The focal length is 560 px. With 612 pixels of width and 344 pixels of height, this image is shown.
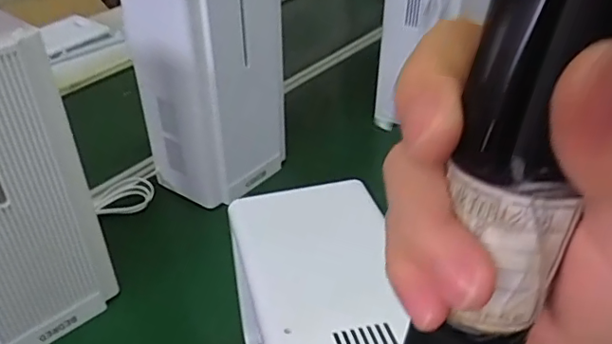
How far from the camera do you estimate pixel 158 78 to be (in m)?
0.788

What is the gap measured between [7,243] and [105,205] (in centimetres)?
28.0

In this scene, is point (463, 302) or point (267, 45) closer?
point (463, 302)

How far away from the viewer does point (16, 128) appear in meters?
0.538

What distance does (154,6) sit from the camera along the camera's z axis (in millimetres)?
735

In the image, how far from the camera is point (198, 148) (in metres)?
0.846

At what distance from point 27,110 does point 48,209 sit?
115 mm

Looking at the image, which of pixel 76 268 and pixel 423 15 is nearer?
pixel 76 268

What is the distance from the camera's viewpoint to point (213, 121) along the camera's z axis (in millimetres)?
818

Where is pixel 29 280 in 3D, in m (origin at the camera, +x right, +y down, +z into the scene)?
(-0.311, 0.121, 0.593)

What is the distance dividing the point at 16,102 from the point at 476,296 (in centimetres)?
51.0

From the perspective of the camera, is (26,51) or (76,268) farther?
(76,268)

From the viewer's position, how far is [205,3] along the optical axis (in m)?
0.729

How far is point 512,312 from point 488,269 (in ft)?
0.073

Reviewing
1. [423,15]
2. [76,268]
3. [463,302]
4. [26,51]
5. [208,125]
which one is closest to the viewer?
[463,302]

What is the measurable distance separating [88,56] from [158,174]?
0.706 metres

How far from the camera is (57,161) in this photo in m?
0.587

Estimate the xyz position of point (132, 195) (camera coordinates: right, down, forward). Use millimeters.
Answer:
(-274, 38, 859)

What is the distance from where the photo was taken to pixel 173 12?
2.393ft

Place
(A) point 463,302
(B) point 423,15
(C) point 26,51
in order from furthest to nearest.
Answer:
(B) point 423,15, (C) point 26,51, (A) point 463,302

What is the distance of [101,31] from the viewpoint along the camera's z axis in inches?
61.92

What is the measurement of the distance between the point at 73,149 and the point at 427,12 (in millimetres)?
589

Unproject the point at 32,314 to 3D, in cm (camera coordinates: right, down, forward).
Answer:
(-31.9, 16.5, 61.1)
